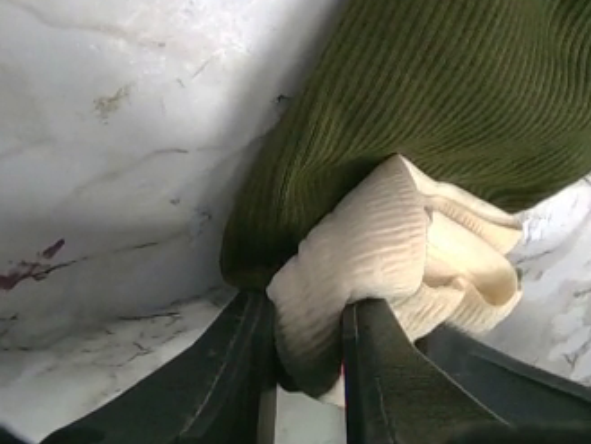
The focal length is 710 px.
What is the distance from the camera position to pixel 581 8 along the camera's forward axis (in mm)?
151

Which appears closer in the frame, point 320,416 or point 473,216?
point 473,216

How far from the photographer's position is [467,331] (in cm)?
16.9

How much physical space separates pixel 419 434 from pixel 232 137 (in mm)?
79

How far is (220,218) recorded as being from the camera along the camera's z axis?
0.146m

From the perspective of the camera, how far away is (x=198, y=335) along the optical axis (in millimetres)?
160

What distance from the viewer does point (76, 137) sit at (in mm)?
119

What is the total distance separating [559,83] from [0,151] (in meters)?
0.116

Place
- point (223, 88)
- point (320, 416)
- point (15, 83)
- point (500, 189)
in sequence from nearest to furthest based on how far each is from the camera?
point (15, 83), point (223, 88), point (500, 189), point (320, 416)

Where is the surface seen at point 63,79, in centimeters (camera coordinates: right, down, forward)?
(-3.6, -2.2, 11.2)

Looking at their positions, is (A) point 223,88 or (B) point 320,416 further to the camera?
(B) point 320,416

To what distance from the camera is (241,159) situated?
140 millimetres

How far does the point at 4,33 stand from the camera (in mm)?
104

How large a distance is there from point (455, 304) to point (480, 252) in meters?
0.015

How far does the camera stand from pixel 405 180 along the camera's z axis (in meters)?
0.145

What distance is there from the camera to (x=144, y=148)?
0.416 feet

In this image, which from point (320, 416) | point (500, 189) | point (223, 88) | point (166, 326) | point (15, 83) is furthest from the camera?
point (320, 416)

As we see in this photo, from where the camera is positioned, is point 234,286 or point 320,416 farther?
point 320,416

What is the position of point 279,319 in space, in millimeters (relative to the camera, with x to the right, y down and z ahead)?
(-3, 18, 135)

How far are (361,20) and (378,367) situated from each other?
70mm

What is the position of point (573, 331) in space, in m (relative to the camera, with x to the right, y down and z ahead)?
(0.114, 0.045, 0.281)

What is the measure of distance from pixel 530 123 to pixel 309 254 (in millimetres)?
60

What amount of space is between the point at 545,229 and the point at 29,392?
0.159 metres
